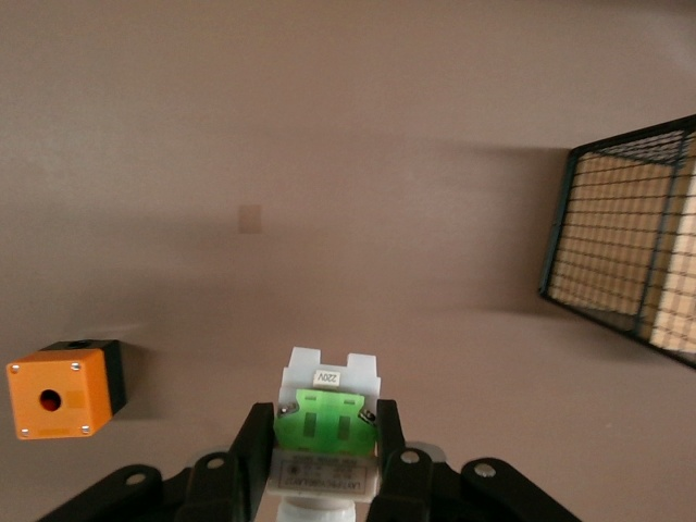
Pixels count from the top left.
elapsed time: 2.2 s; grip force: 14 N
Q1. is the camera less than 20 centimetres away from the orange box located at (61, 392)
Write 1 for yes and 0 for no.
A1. 0

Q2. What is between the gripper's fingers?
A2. A white and green electrical part

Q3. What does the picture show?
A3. A black gripper holds a white and green electrical part above a plain surface, with an orange and black box to the left and a black wire basket to the right.

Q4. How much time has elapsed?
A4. The elapsed time is 2.2 s.

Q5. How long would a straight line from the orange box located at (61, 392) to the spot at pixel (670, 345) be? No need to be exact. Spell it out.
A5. fifty centimetres

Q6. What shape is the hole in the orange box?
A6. Round

